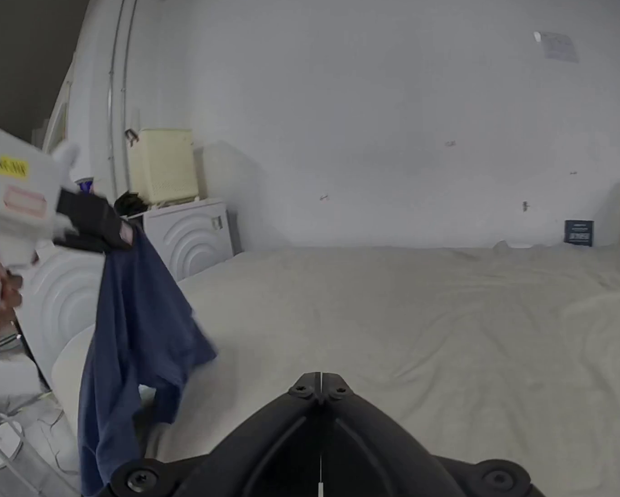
Which object, point (381, 111) or point (113, 159), has more distance to the camera?
=> Point (113, 159).
In this picture, how far from the camera is point (101, 232)?
=> 19.9 centimetres.
Is the distance from the camera to point (465, 304) greater than the distance to point (150, 94)?
=> No.
From point (527, 185), how far is point (113, 159)?
=> 257.1 centimetres.
From where this photo was taken, how far away is point (527, 185)?
=> 83.9 centimetres.
Report the point-to-point distance between point (101, 232) and point (502, 198).
=> 128.4 centimetres.
